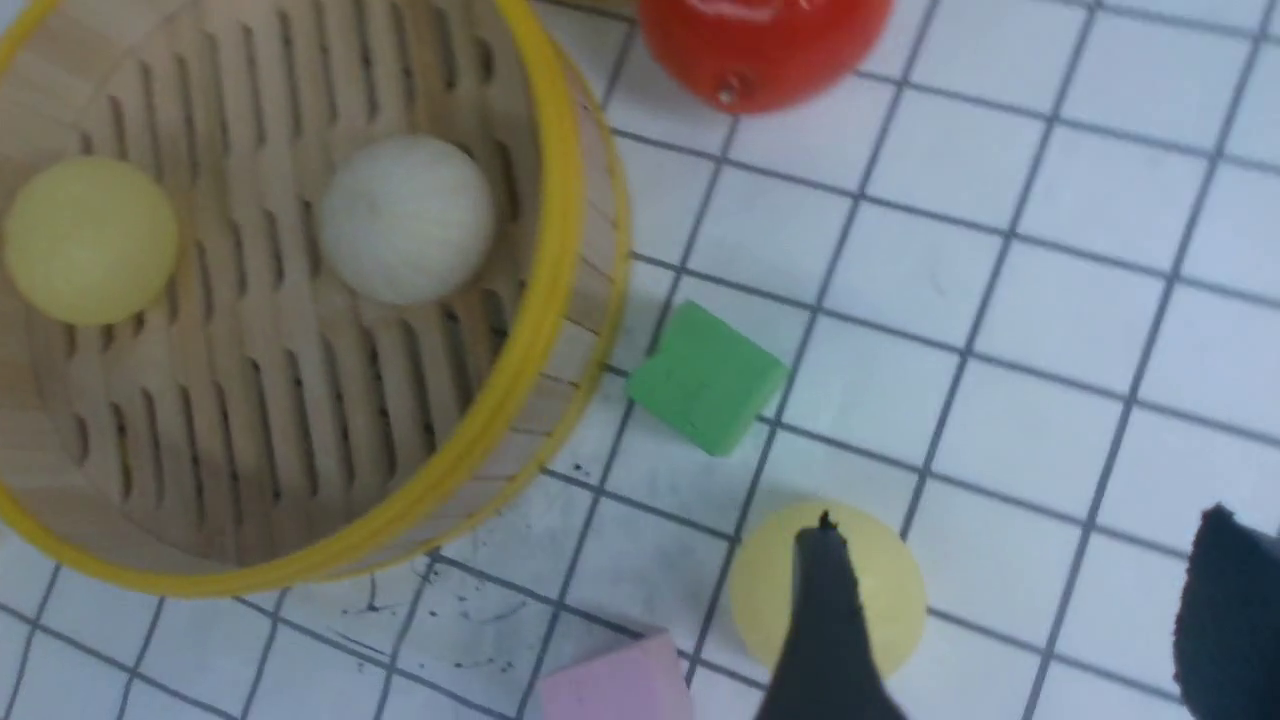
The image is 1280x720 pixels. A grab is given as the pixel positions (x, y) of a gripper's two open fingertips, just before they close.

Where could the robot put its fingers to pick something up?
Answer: [[365, 331], [487, 130]]

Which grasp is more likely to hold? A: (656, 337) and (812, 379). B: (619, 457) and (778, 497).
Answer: A

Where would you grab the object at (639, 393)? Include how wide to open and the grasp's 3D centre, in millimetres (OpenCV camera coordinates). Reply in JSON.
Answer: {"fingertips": [[667, 458], [764, 317]], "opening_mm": 54, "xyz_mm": [18, 4, 288]}

